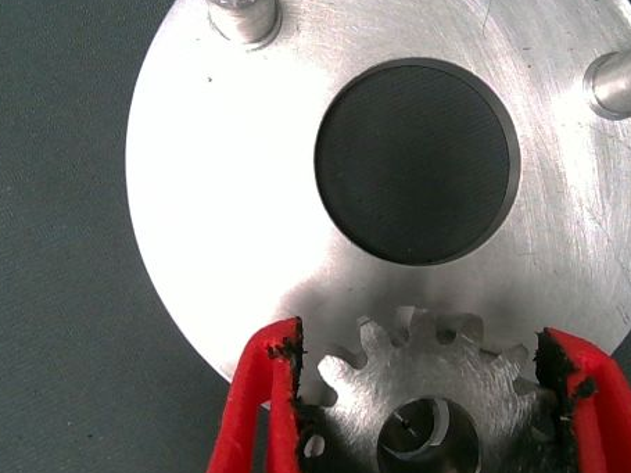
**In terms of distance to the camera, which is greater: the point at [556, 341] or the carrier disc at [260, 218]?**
The carrier disc at [260, 218] sits farther back.

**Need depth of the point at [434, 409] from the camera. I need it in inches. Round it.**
4 inches from the camera.

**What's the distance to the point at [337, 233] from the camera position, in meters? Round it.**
Its depth is about 0.12 meters.

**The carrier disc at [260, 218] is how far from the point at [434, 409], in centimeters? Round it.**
Around 6 centimeters, point to point.

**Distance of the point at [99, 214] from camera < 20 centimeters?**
Yes.

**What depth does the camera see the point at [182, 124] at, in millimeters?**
That's 124 millimeters.

